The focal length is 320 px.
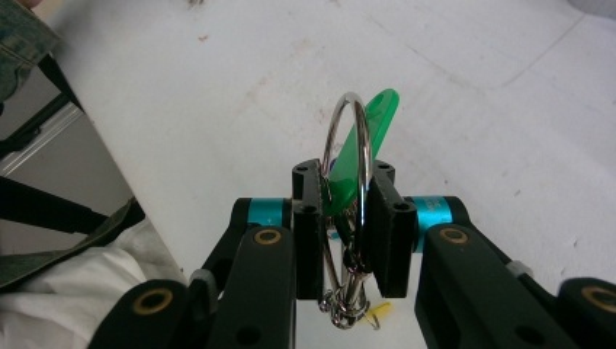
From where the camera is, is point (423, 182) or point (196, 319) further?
point (423, 182)

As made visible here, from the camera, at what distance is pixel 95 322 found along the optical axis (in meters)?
0.305

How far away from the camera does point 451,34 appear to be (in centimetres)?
24.7

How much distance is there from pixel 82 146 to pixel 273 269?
5.150 feet

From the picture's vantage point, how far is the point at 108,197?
1200 millimetres

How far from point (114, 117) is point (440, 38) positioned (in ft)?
1.057

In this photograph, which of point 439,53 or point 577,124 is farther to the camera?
point 439,53

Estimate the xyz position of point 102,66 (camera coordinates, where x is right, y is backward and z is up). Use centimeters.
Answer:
(-23.2, -35.4, 12.3)

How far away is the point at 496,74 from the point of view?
22.9cm

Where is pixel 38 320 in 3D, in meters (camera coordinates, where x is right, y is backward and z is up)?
(-0.265, -0.310, -0.144)

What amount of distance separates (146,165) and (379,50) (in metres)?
0.237

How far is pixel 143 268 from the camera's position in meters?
0.369

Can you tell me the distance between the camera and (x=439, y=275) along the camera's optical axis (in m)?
0.064

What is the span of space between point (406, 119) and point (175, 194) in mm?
207

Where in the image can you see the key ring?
(349, 146)

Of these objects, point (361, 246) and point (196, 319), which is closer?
point (196, 319)

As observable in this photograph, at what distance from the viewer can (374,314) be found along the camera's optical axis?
212mm

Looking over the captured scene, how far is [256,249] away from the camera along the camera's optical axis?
0.067 metres
